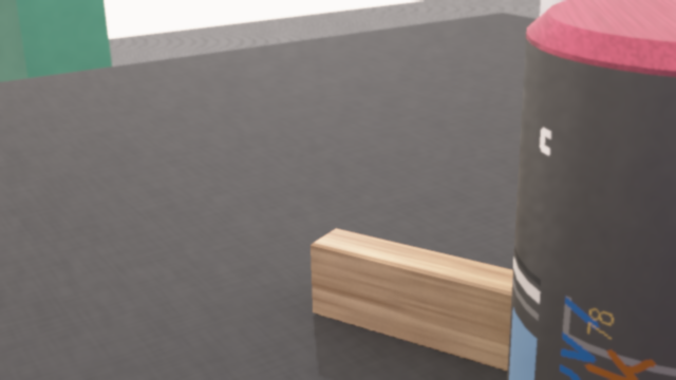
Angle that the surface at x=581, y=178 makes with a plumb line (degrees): 0 deg
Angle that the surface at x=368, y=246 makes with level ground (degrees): 0 deg
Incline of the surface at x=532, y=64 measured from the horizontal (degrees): 90 deg
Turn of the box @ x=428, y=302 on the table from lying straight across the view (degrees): 33 deg
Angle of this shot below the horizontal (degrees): 21 deg
